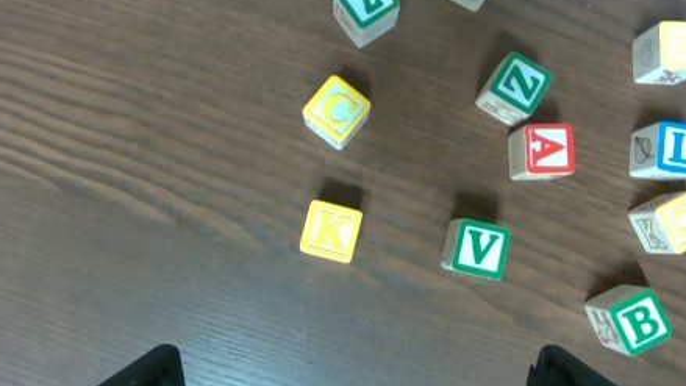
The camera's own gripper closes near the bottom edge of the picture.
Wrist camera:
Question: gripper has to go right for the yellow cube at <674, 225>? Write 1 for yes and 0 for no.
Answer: 1

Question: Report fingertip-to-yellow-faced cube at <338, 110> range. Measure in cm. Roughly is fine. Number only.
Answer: 22

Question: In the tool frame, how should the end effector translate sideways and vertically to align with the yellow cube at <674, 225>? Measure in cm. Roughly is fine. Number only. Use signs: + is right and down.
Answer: (19, 7)

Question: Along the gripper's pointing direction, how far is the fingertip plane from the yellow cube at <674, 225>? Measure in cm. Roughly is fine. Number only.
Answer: 19

